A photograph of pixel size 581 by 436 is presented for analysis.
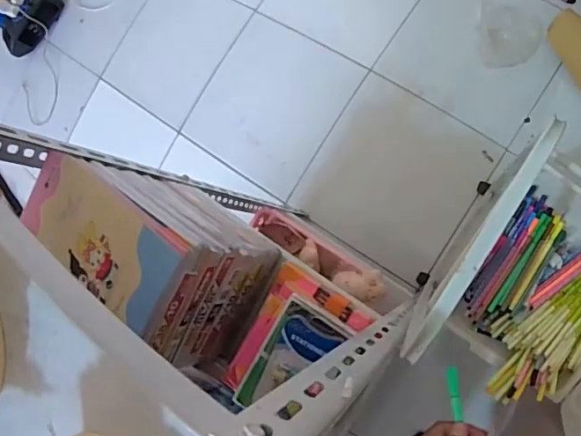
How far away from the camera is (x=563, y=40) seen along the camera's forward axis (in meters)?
1.099

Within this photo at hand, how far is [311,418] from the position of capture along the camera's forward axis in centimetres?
29.2

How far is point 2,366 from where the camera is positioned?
10.62 inches

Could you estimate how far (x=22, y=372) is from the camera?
26.5cm

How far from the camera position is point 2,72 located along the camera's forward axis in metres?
1.736

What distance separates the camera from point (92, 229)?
0.518 meters

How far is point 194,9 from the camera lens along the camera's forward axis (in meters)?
1.498

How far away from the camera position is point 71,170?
20.99 inches

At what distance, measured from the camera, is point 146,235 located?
0.494 m
